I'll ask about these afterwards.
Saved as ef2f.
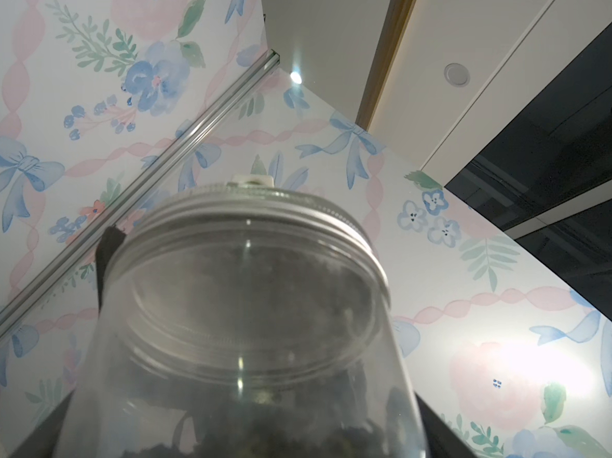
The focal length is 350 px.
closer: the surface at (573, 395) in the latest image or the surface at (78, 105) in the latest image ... surface at (78, 105) in the latest image
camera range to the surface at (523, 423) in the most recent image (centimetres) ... 70.1
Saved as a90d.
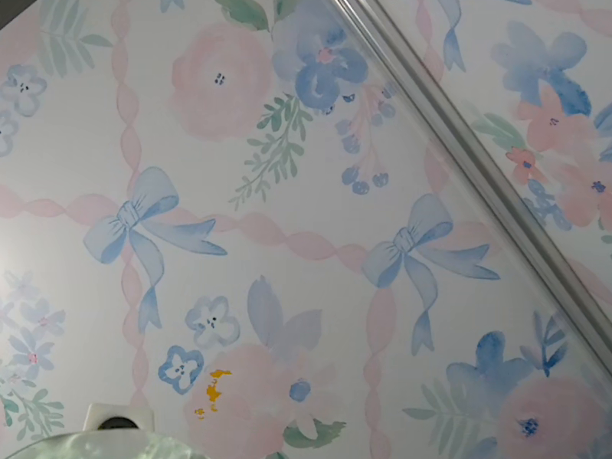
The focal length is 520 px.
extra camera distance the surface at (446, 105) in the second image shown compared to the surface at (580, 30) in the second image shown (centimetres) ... 20.3
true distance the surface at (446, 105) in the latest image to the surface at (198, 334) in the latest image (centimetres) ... 43.4
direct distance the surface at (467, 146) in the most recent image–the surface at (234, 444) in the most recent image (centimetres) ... 48.7
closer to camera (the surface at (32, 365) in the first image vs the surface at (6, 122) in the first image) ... surface at (6, 122) in the first image
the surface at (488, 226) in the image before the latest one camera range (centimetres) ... 76.3
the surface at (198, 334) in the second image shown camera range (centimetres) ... 67.5
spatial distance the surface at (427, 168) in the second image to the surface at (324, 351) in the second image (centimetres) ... 27.9
